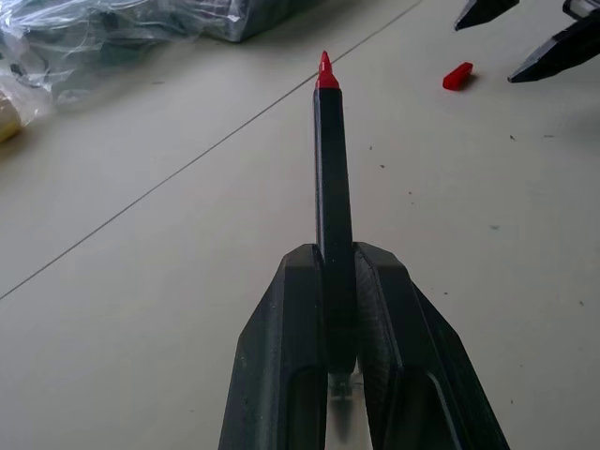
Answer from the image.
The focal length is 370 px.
The z-distance from the camera to the spot at <61, 67> is 32.8 cm.
From the look of it, the spot at <305, 255> is 8.6 cm from the camera.
Between the spot at <36, 58> and the marker at pixel <330, 178>, the one lying at greater depth is the spot at <36, 58>.
With the spot at <172, 162> set to zero depth, the spot at <22, 139> sits at 5.8 cm.
Between the spot at <327, 80> and the spot at <10, 70>, the one closer to the camera is the spot at <327, 80>.
